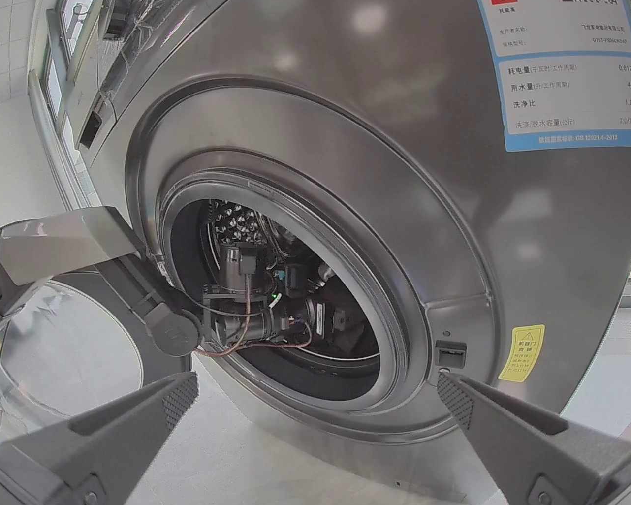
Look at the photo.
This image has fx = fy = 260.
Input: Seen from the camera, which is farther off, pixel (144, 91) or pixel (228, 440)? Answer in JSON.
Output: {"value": "pixel (228, 440)"}
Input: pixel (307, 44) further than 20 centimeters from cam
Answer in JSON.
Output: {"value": false}
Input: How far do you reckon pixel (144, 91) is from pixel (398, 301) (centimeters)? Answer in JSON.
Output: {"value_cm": 25.9}
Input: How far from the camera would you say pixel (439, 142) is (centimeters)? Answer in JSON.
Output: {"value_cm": 9.8}
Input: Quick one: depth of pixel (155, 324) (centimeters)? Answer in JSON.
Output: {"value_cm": 23.9}
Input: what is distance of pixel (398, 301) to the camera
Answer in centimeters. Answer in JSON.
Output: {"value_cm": 16.5}
